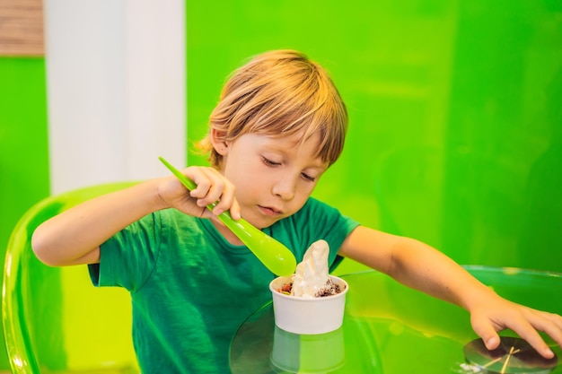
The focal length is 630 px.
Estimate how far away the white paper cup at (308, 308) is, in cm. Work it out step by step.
Endpoints: (269, 288), (348, 288)
Actual size ≈ 9.2 cm
Size in pixels = 348 − 269 = 79 px
Distance = focal length × actual size / size in pixels = 630 × 9.2 / 79 = 73.4 cm
